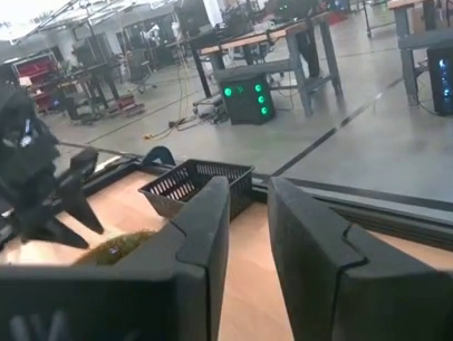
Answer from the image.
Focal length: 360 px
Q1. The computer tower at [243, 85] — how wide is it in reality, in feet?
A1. 1.8 feet.

